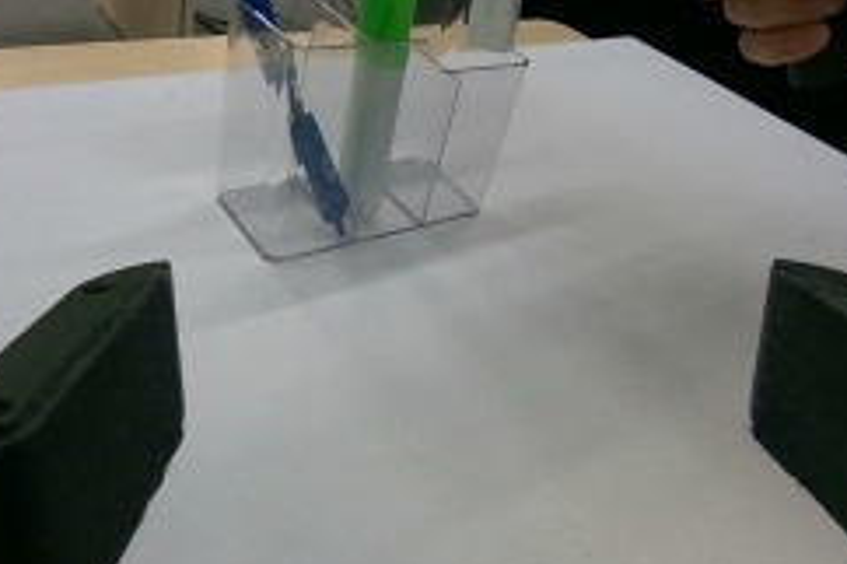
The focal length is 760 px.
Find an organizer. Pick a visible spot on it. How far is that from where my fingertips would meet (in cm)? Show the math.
Where the fingertips would meet: pixel (474, 299), depth ≈ 11.4 cm
Organizer: pixel (456, 85), depth ≈ 33.2 cm
Ahead = object depth - fingertip depth = 33.2 - 11.4 = 21.8 cm
Right of the fingertips ≈ 1.1 cm
Down from the fingertips ≈ -7.9 cm
Distance = sqrt(ahead^2 + right^2 + down^2) = sqrt(21.8^2 + 1.1^2 + (-7.9)^2) = 23.2 cm
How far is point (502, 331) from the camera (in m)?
0.332
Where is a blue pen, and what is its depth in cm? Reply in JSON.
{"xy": [313, 155], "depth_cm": 31.1}
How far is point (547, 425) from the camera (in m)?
0.291
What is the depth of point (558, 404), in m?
0.301
